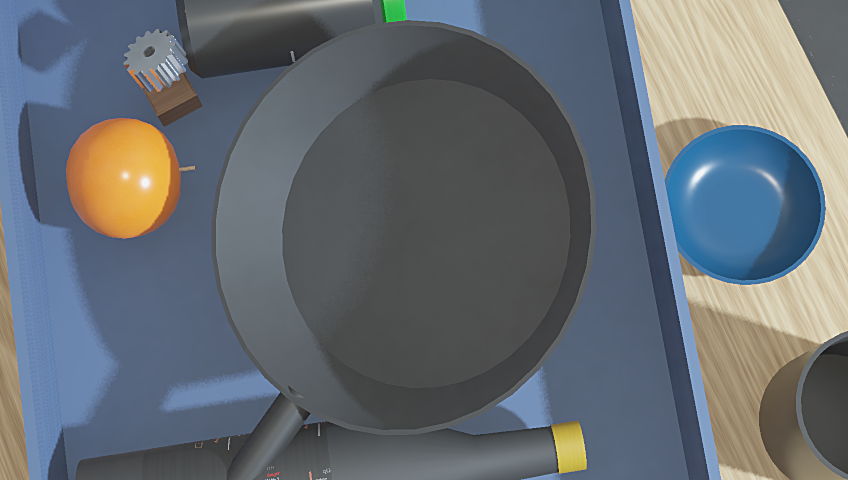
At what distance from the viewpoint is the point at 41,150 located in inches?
41.07

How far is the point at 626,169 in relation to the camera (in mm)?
1038

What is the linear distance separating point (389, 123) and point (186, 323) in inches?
7.46

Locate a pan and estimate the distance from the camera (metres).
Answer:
(400, 233), 0.955 metres

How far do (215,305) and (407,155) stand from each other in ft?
0.551

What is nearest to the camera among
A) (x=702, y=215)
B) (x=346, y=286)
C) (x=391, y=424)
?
(x=391, y=424)

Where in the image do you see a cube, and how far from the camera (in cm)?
(174, 100), 101.9 cm

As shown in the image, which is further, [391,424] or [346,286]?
[346,286]

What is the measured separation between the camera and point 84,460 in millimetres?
954

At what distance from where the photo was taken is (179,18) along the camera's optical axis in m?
0.992

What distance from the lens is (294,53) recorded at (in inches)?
39.63

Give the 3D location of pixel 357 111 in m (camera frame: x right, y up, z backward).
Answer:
(-0.041, 0.079, -0.973)

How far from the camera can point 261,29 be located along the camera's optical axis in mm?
991

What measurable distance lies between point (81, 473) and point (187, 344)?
118 mm

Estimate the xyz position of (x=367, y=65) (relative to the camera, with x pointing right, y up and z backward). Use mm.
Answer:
(-34, 105, -953)

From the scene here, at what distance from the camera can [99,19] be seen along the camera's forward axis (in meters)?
1.061

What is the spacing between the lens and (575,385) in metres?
1.011

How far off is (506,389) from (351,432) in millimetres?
111

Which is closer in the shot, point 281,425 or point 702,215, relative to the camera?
point 281,425
